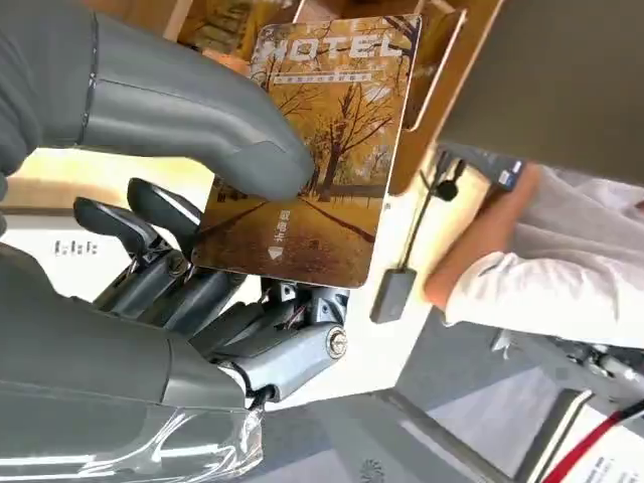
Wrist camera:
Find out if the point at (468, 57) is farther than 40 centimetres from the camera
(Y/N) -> N
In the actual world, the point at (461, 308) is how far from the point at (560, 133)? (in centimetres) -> 26.2 centimetres
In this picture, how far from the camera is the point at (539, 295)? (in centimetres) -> 49.7 centimetres
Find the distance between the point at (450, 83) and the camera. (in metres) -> 0.216 metres
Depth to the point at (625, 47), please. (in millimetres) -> 298 millimetres
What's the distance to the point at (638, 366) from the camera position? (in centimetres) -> 159.5 centimetres
